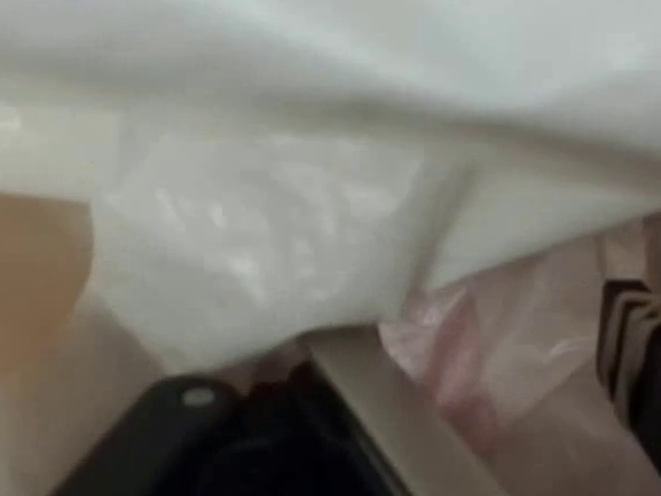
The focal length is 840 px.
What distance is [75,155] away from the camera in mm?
146

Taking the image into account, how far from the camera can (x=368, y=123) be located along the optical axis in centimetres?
13.4

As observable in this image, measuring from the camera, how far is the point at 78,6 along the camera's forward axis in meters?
0.13

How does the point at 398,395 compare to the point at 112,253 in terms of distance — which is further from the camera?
the point at 112,253

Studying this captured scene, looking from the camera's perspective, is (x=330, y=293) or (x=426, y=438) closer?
(x=426, y=438)

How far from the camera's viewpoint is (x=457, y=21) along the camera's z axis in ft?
0.42

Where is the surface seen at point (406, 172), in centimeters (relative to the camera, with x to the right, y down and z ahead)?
(1.2, -1.2, 13.3)

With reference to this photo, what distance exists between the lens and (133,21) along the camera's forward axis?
12.6 centimetres

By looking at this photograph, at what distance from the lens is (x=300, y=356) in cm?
13.7

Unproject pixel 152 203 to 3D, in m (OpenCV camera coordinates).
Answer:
(-0.030, -0.008, 0.141)

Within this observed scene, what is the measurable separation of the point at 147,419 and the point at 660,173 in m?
0.09

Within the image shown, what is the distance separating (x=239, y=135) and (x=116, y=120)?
0.076ft

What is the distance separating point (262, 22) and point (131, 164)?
0.04 metres

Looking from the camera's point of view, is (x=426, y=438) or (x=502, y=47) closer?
(x=426, y=438)

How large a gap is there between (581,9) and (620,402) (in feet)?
0.25

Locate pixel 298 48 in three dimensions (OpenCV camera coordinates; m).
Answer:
(-0.005, -0.030, 0.127)

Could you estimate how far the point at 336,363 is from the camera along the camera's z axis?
4.77 inches

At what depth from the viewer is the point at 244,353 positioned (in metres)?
0.14

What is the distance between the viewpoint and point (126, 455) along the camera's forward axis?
102 mm

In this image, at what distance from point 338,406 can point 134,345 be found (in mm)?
47
